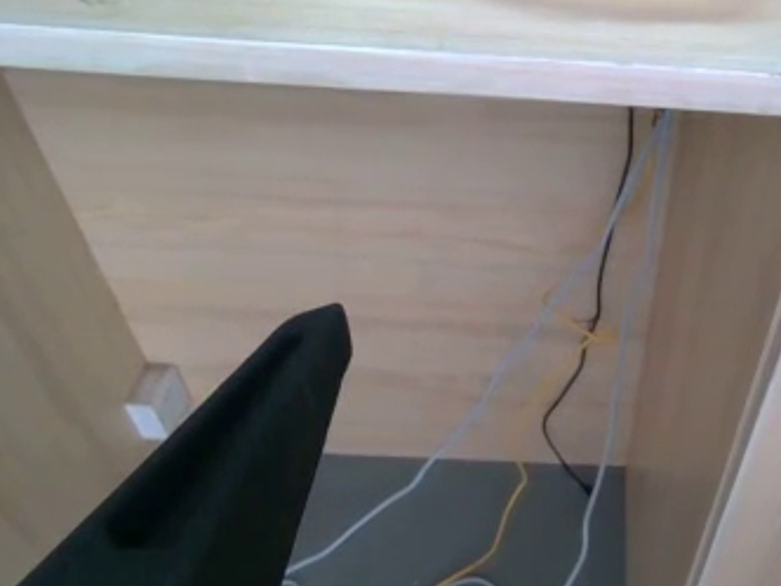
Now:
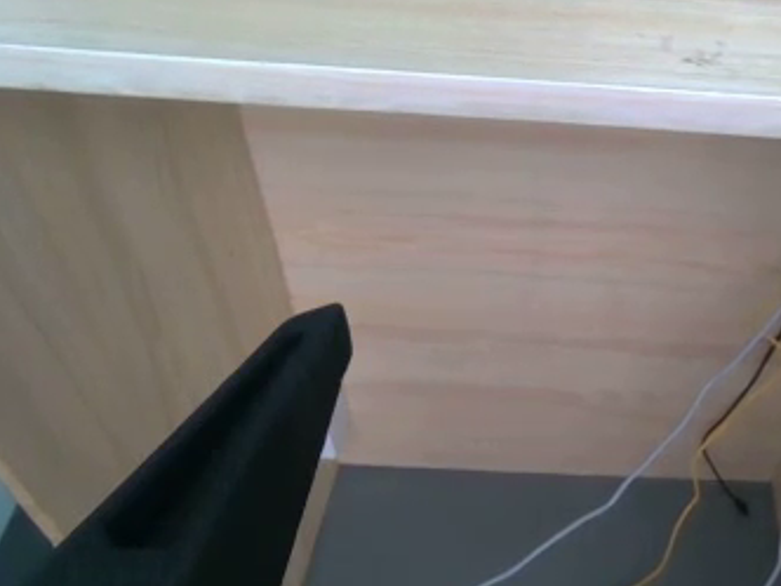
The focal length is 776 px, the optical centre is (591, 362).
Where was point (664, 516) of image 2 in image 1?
[496, 499]
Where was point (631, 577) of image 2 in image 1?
[465, 559]
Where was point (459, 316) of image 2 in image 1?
[275, 294]
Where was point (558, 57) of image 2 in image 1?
out of view
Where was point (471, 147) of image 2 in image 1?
[246, 121]
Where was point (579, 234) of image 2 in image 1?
[373, 210]
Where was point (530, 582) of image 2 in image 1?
[362, 562]
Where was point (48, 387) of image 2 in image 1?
out of view
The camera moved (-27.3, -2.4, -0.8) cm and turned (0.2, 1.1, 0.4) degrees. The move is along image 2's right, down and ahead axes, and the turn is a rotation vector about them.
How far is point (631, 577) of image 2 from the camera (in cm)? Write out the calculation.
Same point in image 1: (465, 559)
Lens distortion: small
With the camera's turn undone = (465, 559) rotated by (-0.2, -1.1, -0.4) degrees = (451, 563)
Parallax in x = 451 − 631 = -180 px
Pixels from centre = 451 − 591 = -140 px
Depth = (focal length × move right − pixels from centre × move ahead) / parallax = (776 × (-27.3) − (-140) × (-0.8)) / (-180) = (-21184.8 − 112) / (-180) = -21296.8 / (-180) = 118.3 cm
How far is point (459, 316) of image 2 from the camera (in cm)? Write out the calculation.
Same point in image 1: (275, 294)
Lens distortion: small
With the camera's turn undone = (275, 294) rotated by (-0.2, -1.1, -0.4) degrees = (257, 298)
Parallax in x = 257 − 459 = -202 px
Pixels from centre = 257 − 591 = -334 px
Depth = (focal length × move right − pixels from centre × move ahead) / parallax = (776 × (-27.3) − (-334) × (-0.8)) / (-202) = (-21184.8 − 267.2) / (-202) = -21452 / (-202) = 106.2 cm
